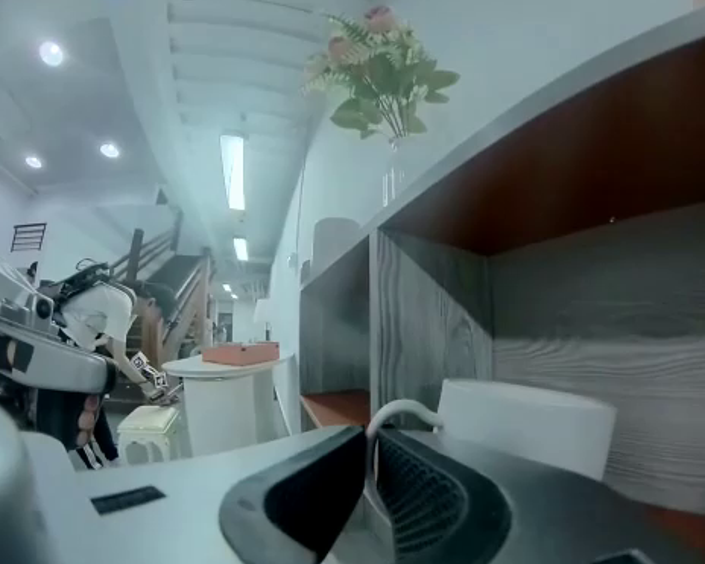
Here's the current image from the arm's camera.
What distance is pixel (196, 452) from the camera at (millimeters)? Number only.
779
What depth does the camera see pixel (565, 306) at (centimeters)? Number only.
13.8
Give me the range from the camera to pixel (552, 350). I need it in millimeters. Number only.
142
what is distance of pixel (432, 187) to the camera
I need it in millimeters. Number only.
119
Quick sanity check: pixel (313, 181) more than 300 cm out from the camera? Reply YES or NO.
NO
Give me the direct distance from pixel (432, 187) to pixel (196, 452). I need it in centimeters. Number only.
129.3
